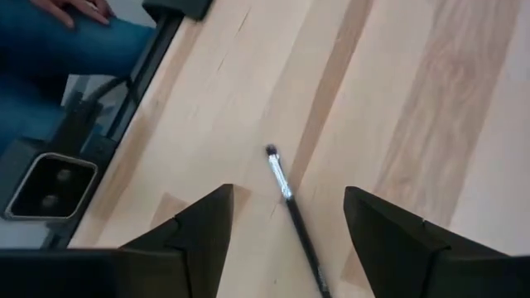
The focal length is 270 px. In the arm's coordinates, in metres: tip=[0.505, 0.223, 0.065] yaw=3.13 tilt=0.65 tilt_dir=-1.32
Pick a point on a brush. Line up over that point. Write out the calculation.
Brush: pixel (291, 208)
Spot straight below the gripper: (302, 206)
Gap right in the image ~ -0.006 m
Gap up in the image ~ -0.001 m
Image right, in the arm's axes = (cos(yaw), sin(yaw)) = (cos(3.13), sin(3.13)) = (-1.000, 0.012)
Image up, in the arm's axes = (-sin(yaw), cos(yaw)) = (-0.012, -1.000)
Move = gap right * image right + gap up * image up = -0.006 * (-1.000, 0.012) + (-0.001) * (-0.012, -1.000) = (0.006, 0.001) m
Goal = tip + move = (0.505, 0.223) + (0.006, 0.001) = (0.511, 0.224) m
Length of the move = sqrt(0.006**2 + 0.001**2) = 0.006 m
Lined up to begin with (within 0.02 m)? 0.006 < 0.02, so yes
